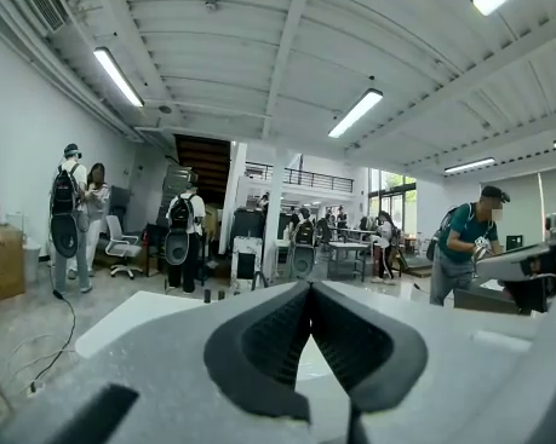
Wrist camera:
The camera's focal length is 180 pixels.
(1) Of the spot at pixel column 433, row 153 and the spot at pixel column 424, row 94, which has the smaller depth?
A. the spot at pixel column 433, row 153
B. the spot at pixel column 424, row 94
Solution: B
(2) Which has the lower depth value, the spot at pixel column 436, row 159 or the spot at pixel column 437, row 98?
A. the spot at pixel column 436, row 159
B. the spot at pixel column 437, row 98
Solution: B
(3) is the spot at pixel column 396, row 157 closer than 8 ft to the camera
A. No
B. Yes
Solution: A
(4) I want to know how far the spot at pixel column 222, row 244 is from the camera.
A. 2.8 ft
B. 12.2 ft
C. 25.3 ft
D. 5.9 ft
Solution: B
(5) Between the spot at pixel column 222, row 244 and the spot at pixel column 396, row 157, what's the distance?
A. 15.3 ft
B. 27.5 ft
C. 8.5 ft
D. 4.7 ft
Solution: A
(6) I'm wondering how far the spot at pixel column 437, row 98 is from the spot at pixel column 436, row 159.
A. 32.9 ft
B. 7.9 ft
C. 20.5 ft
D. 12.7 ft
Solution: B
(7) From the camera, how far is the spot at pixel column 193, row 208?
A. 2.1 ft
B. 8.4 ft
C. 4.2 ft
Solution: B
